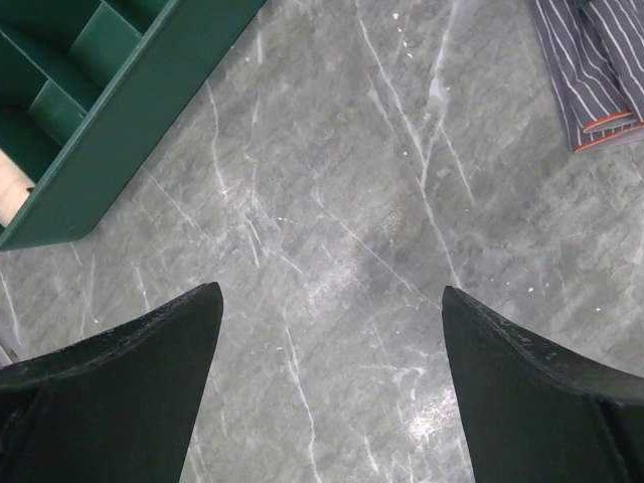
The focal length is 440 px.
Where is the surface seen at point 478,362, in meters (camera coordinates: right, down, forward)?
(0.039, 0.030, 0.105)

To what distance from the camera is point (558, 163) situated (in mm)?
277

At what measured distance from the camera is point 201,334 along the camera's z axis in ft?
0.432

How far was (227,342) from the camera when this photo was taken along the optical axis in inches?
13.30

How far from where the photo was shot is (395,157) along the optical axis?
0.302m

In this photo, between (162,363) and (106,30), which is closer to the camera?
(162,363)

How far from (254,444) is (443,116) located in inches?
11.06

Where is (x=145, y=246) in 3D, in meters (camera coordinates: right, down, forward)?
(-0.139, 0.004, 0.351)

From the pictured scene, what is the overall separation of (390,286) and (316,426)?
0.394 feet

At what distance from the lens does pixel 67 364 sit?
82mm

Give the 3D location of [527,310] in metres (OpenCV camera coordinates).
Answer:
(0.139, 0.047, 0.285)

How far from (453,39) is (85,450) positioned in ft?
1.000

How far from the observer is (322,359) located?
0.321 m

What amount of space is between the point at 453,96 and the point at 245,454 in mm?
307

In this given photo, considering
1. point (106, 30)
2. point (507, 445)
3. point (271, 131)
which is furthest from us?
point (106, 30)

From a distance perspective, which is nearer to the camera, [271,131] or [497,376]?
[497,376]

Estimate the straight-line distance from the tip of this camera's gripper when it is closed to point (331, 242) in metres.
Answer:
0.167

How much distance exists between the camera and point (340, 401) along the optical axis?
319mm

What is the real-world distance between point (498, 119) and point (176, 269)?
0.857ft

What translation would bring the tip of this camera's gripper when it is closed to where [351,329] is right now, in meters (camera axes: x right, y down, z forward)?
(0.019, 0.045, 0.165)

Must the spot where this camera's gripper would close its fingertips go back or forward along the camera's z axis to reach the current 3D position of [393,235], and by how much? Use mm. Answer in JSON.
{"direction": "forward", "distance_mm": 156}

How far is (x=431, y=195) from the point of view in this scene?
0.298 m

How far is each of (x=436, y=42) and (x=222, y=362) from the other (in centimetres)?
28.1

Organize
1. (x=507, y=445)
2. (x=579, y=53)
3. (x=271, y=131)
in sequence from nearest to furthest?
(x=507, y=445), (x=579, y=53), (x=271, y=131)

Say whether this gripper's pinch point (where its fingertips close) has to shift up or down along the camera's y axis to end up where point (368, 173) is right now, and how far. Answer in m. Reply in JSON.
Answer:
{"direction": "up", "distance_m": 0.066}

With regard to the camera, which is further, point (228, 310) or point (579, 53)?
point (228, 310)

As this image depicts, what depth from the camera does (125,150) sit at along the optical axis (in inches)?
12.26
